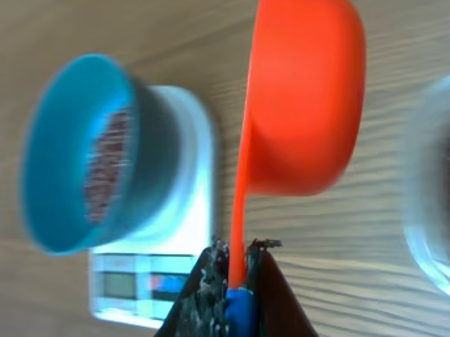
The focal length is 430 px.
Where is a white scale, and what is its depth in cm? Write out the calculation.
Pixel: (139, 266)
Opposite edges: (123, 321), (201, 106)
Apparent span = √((201 − 123)² + (321 − 106)²) = 229 px
Physical span ≈ 21.3 cm
Distance = focal length × physical span / apparent span = 430 × 21.3 / 229 = 40.0 cm
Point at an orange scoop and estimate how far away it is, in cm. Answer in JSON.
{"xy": [306, 84], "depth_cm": 8.7}
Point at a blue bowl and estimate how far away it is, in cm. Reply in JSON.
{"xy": [92, 89], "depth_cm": 40.7}
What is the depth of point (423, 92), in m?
0.291
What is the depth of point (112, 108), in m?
0.422
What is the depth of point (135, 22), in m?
0.526
